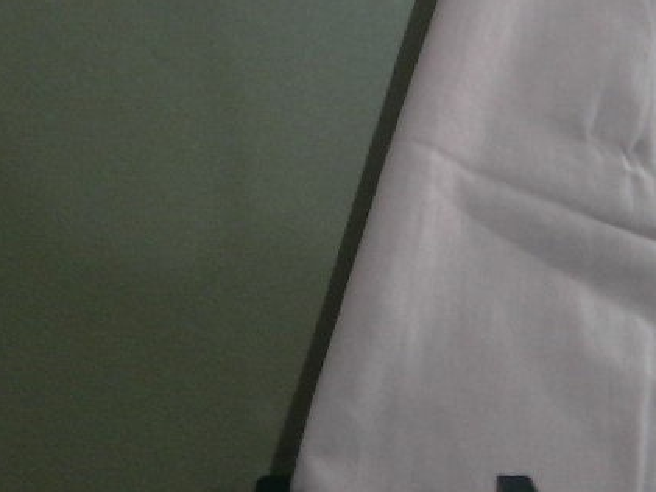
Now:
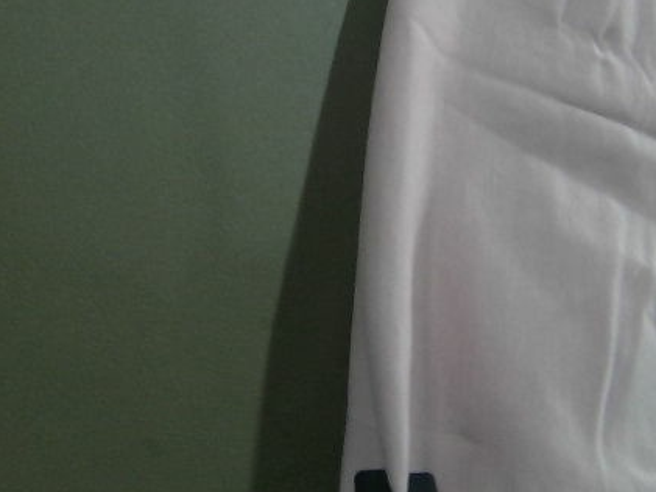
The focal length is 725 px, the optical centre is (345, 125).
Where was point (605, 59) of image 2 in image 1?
[634, 173]
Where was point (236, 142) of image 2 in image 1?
[262, 262]
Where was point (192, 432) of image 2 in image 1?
out of view
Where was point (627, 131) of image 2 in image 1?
[655, 247]
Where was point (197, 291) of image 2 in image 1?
[218, 419]
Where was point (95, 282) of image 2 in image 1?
[116, 410]
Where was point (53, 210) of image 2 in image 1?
[76, 336]
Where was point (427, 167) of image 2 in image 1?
[454, 287]
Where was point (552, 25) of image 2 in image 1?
[581, 139]
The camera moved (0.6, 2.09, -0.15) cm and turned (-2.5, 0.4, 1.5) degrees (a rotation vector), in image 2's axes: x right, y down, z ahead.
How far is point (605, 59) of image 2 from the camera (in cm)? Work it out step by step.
In image 1: (634, 173)
Lens distortion: small
Corrected for the turn = (634, 173) rotated by (2.5, -0.4, -1.5) degrees = (628, 134)
Parallax in y = 134 − 59 = 75 px
Pixels from centre = 134 − 125 = 9 px
Depth = (focal length × move down − pixels from centre × move ahead) ÷ parallax = (725 × 2.09 − 9 × (-0.15)) ÷ 75 = (1515.25 − (-1.35)) ÷ 75 = 1516.6 ÷ 75 = 20.2 cm
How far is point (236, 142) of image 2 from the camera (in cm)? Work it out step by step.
In image 1: (262, 262)
Lens distortion: small
Corrected for the turn = (262, 262) rotated by (2.5, -0.4, -1.5) degrees = (261, 232)
Parallax in y = 232 − 142 = 90 px
Pixels from centre = 232 − 125 = 107 px
Depth = (focal length × move down − pixels from centre × move ahead) ÷ parallax = (725 × 2.09 − 107 × (-0.15)) ÷ 90 = (1515.25 − (-16.05)) ÷ 90 = 1531.3 ÷ 90 = 17.0 cm
